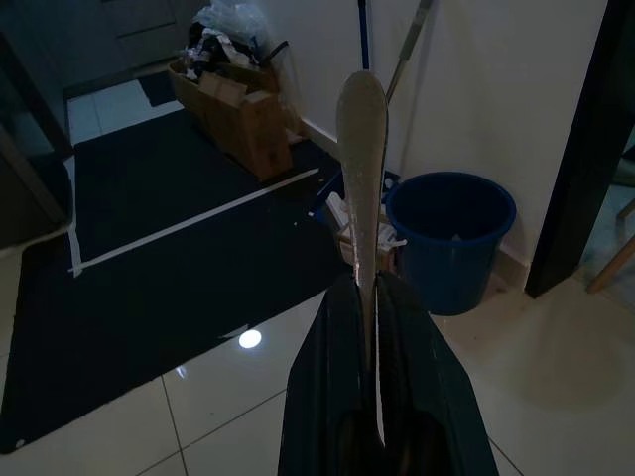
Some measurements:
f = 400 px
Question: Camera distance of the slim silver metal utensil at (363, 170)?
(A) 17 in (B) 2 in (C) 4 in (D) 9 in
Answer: (C) 4 in

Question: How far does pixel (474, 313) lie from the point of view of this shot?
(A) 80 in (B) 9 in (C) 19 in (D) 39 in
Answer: (D) 39 in

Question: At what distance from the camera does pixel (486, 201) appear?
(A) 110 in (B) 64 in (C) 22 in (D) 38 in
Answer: (D) 38 in

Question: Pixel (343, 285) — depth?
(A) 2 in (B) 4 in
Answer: (B) 4 in

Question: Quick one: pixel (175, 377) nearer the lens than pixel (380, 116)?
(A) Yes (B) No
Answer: (B) No

